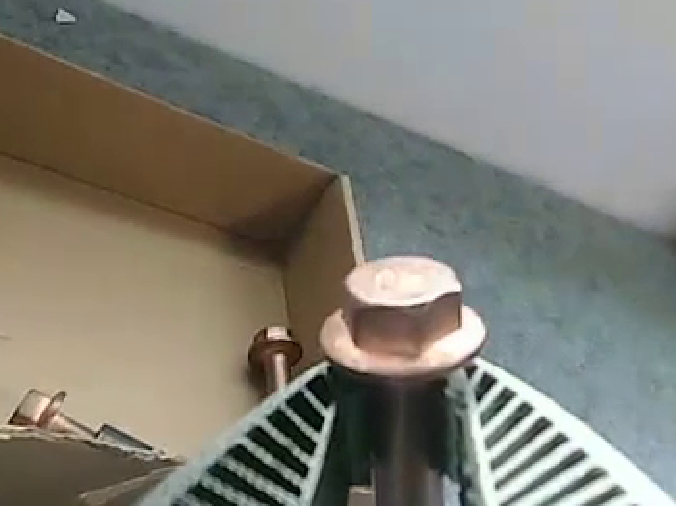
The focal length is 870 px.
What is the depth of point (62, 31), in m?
0.417
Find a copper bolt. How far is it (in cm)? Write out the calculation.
Pixel: (276, 351)
Opposite edges: (253, 370), (296, 341)
Apparent size = √((296 − 253)² + (370 − 341)²) = 52 px
Real size ≈ 2.0 cm
Distance from the camera = focal length × real size ÷ apparent size = 870 × 2.0 ÷ 52 = 33.5 cm
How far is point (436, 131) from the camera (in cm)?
56.6
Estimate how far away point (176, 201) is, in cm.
36.1
